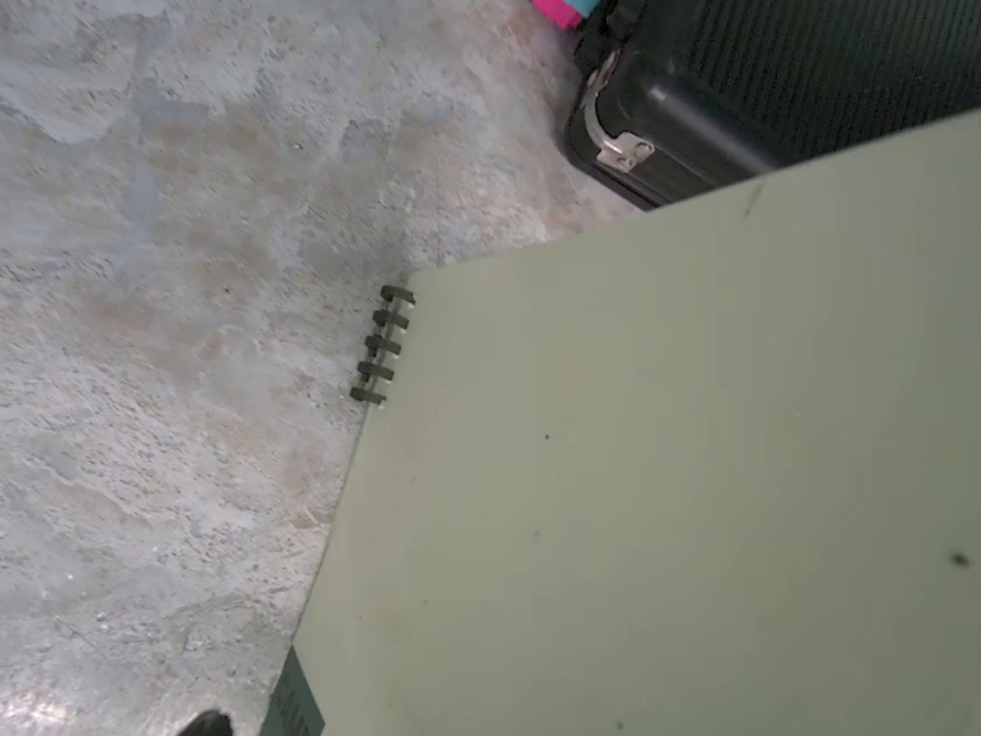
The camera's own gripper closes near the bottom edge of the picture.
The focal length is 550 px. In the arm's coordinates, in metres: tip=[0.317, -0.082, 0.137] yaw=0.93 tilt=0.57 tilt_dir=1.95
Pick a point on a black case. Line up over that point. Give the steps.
Black case: at (782, 38)
Spot straight below the gripper: (366, 556)
Error right in the picture ≈ 0.144 m
Error up in the picture ≈ 0.183 m
Picture right, in the arm's axes = (cos(yaw), sin(yaw)) = (cos(0.93), sin(0.93)) = (0.598, 0.802)
Picture up, in the arm's axes = (-sin(yaw), cos(yaw)) = (-0.802, 0.598)
Move = error right × picture right + error up × picture up = 0.144 × (0.598, 0.802) + 0.183 × (-0.802, 0.598) = (-0.061, 0.225) m
Target = tip + move = (0.317, -0.082) + (-0.061, 0.225) = (0.256, 0.143) m
Distance to move = √((-0.061)² + 0.225²) = 0.233 m
Lined up before moving (within 0.02 m)? 0.233 ≥ 0.02, so no
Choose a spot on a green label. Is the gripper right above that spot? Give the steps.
Green label: at (292, 726)
Spot straight below the gripper: (366, 556)
Error right in the picture ≈ -0.028 m
Error up in the picture ≈ -0.047 m
Picture right, in the arm's axes = (cos(yaw), sin(yaw)) = (cos(0.93), sin(0.93)) = (0.598, 0.802)
Picture up, in the arm's axes = (-sin(yaw), cos(yaw)) = (-0.802, 0.598)
Move = error right × picture right + error up × picture up = -0.028 × (0.598, 0.802) + (-0.047) × (-0.802, 0.598) = (0.021, -0.051) m
Target = tip + move = (0.317, -0.082) + (0.021, -0.051) = (0.338, -0.133) m
Distance to move = √(0.021² + (-0.051)²) = 0.055 m
Lined up (within 0.02 m)? 0.055 ≥ 0.02, so no
